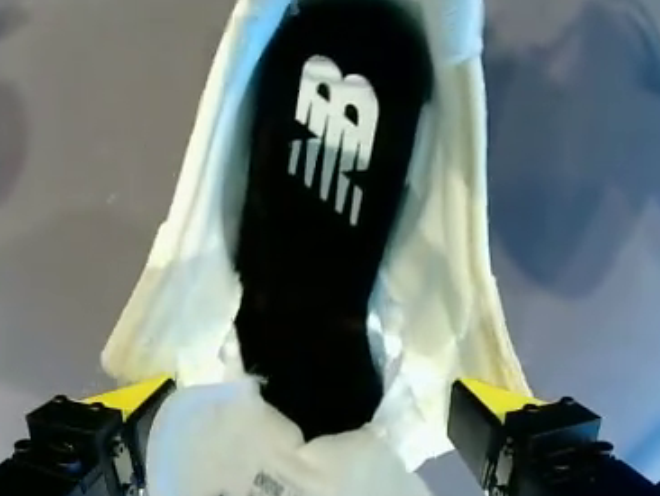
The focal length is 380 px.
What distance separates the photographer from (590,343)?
218 millimetres

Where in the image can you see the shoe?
(181, 255)

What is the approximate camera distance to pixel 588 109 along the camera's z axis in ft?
0.56

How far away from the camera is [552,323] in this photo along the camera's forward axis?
0.21m

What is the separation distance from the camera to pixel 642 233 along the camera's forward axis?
19.4 cm

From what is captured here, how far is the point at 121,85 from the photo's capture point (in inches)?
6.24

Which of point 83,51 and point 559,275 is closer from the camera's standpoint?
point 83,51

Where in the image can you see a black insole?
(327,181)

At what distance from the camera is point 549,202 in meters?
0.19

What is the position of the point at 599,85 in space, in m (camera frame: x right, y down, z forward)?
(0.158, -0.094, 0.165)

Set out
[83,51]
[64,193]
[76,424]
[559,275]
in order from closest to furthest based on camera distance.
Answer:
[76,424], [83,51], [64,193], [559,275]

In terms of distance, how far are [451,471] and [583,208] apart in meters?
0.21

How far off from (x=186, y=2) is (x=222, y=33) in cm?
2.7

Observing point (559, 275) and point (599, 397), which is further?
point (599, 397)

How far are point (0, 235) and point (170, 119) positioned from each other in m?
0.15

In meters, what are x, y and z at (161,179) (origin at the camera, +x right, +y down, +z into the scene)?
(-0.084, -0.034, 0.175)

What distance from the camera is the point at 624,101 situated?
16.8 centimetres

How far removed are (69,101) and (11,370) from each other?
0.711ft

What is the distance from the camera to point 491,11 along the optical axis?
0.15 meters
